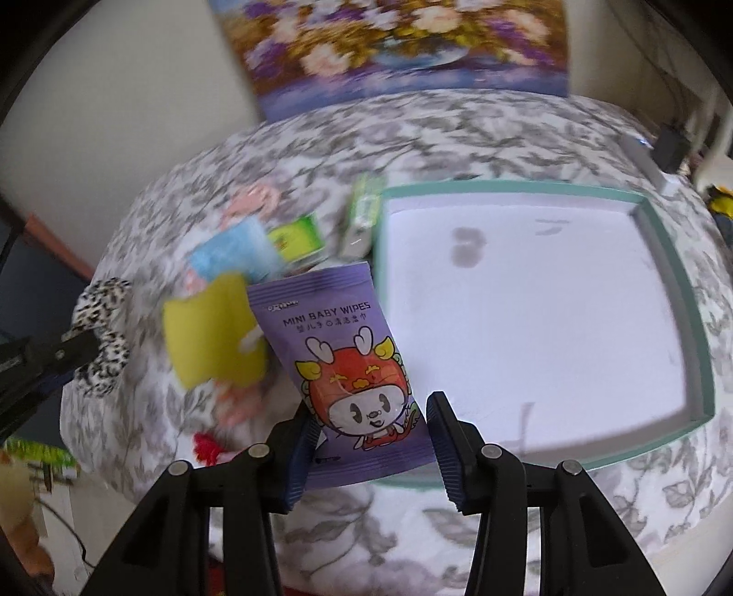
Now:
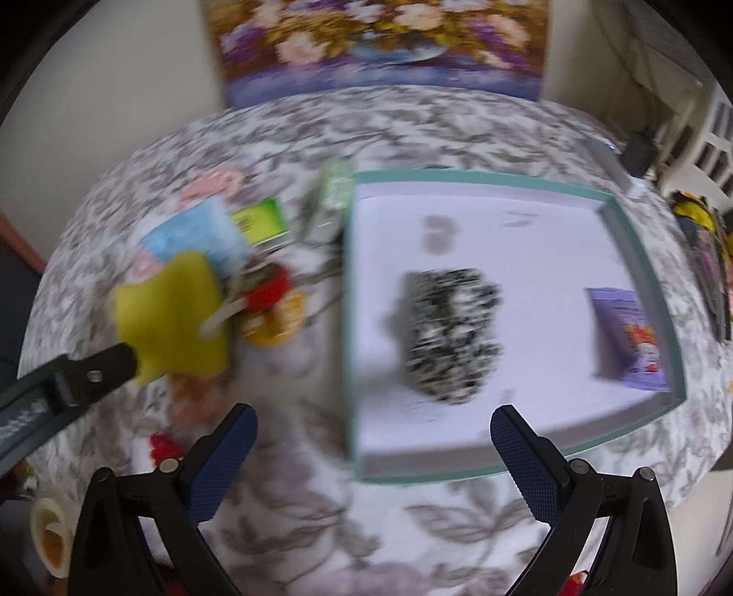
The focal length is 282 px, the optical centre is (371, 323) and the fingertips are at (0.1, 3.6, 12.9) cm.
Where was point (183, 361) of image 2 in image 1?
[227, 369]
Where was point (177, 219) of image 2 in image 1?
[219, 238]
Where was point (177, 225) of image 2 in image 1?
[219, 245]
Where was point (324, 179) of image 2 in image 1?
[354, 197]
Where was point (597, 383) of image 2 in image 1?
[623, 397]
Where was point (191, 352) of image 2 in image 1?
[234, 362]
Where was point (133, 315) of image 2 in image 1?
[181, 328]
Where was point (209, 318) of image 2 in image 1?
[249, 333]
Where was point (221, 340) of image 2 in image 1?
[260, 351]
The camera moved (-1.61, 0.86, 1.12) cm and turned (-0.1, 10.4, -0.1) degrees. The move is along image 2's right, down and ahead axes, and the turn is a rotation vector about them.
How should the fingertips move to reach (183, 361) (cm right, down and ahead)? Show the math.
Same point in image 1: (227, 369)
Lens distortion: too large to triangulate
Estimated depth ≈ 13.5 cm
Right of the camera ≈ -10.8 cm
Down from the camera ≈ 2.2 cm
From the fingertips = (right, down, depth) - fingertips = (-10.8, 2.2, 13.5) - (0.1, 3.6, 12.9) = (-10.9, -1.4, 0.6) cm
Between the fingers? no
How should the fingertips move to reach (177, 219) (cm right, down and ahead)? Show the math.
Same point in image 1: (219, 238)
Lens distortion: too large to triangulate
Estimated depth ≈ 17.7 cm
Right of the camera ≈ -15.6 cm
Down from the camera ≈ -8.4 cm
From the fingertips = (right, down, depth) - fingertips = (-15.6, -8.4, 17.7) - (0.1, 3.6, 12.9) = (-15.7, -12.0, 4.8) cm
Between the fingers? no
